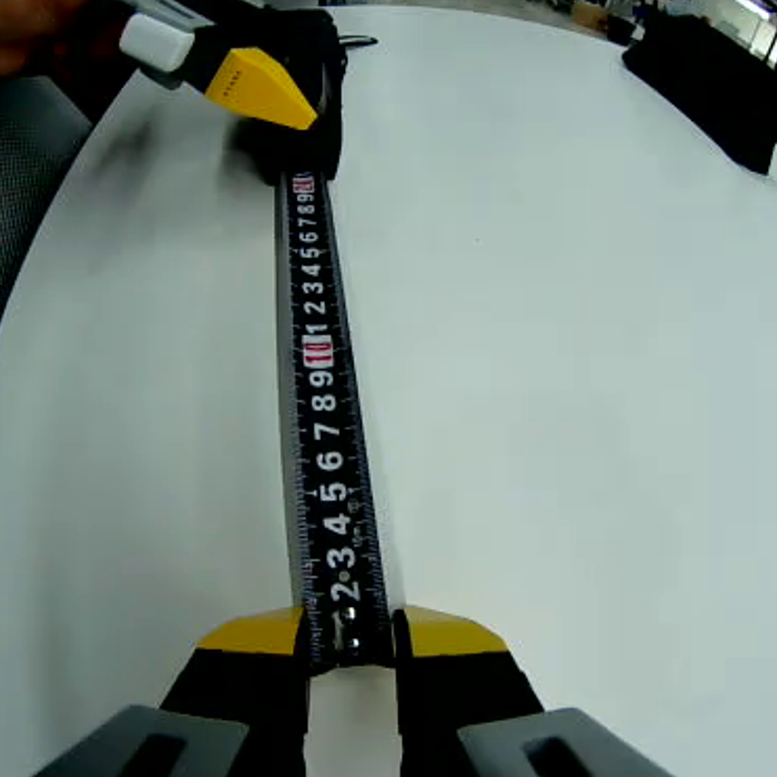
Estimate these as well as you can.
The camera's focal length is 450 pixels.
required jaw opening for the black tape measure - 22 millimetres
